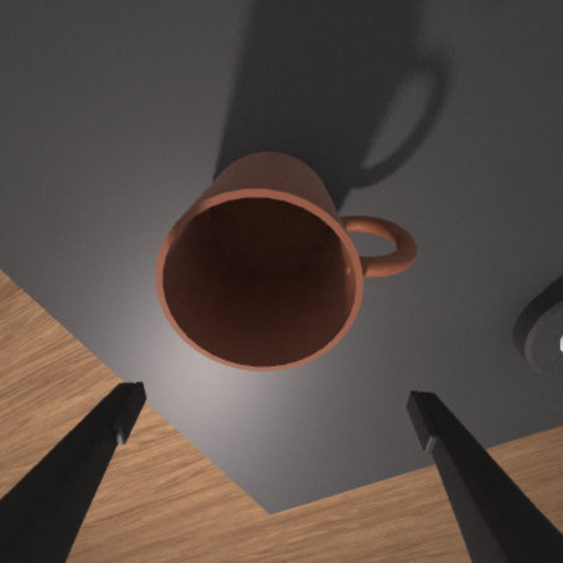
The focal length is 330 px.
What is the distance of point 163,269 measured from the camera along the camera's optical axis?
0.140m

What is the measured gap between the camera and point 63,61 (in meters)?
0.198

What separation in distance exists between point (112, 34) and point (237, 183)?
0.138m

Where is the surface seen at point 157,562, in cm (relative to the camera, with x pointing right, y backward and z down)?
(-69.7, -180.3, 158.0)

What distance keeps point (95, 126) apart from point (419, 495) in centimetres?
182.1

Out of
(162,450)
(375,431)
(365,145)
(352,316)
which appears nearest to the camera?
(352,316)

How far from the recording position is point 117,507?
154.3 cm

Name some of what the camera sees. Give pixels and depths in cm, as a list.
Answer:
- mug (269,266): 25.4 cm

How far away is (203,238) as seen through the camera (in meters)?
0.216

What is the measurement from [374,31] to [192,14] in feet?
0.332

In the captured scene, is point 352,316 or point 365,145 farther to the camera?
point 365,145

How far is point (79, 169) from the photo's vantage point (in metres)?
0.226

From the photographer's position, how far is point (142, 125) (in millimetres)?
214

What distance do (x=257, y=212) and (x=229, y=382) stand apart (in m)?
0.169

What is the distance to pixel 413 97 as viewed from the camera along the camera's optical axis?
0.673 feet

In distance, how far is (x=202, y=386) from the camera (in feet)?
1.042

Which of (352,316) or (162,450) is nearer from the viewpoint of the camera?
(352,316)

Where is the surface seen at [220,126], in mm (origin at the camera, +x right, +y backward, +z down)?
(-38, -214, -97)
